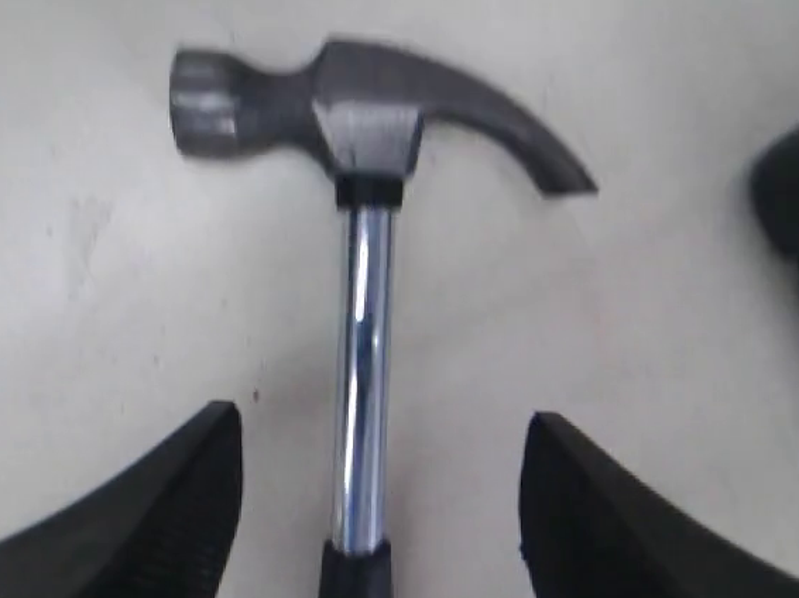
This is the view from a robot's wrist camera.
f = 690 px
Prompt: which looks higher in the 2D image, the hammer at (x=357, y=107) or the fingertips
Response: the hammer at (x=357, y=107)

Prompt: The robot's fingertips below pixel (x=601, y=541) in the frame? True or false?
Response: false

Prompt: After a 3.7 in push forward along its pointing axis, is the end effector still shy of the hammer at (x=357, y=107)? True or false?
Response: false

